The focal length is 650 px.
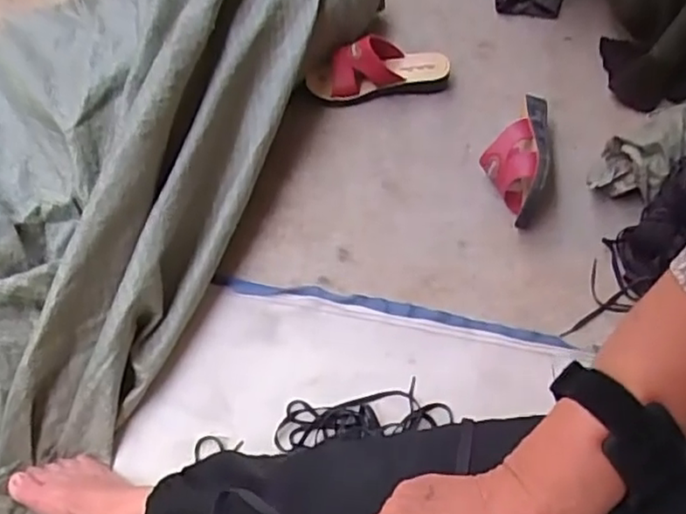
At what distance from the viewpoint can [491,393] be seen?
803mm

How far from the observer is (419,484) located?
0.337m

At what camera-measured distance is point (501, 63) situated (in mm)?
1159

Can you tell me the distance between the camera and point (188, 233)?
2.859ft

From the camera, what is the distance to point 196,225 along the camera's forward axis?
88.0cm

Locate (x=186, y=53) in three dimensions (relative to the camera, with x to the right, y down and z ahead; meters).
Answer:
(-0.208, -0.272, 0.893)

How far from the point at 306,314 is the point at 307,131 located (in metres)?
0.330

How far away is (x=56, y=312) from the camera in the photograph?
774 mm

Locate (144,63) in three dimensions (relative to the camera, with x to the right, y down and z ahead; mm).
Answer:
(-284, -279, 963)

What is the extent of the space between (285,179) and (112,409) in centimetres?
41.6

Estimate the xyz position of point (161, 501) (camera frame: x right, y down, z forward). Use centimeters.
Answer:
(-17.1, 23.1, 61.7)

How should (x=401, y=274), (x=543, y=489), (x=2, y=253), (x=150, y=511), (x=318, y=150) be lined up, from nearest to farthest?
(x=543, y=489)
(x=150, y=511)
(x=2, y=253)
(x=401, y=274)
(x=318, y=150)

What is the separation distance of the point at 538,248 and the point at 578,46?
44.3 cm

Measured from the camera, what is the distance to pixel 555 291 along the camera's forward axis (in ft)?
2.915

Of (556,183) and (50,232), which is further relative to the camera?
(556,183)

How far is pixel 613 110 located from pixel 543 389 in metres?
0.531

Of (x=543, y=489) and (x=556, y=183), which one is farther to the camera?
(x=556, y=183)

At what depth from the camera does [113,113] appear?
0.937 m

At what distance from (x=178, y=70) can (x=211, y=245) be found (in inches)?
9.21

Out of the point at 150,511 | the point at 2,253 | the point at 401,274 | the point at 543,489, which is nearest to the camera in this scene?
the point at 543,489

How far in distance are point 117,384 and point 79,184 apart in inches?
10.56

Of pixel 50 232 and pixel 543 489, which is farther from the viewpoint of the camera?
pixel 50 232

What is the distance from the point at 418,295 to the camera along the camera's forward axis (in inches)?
35.42
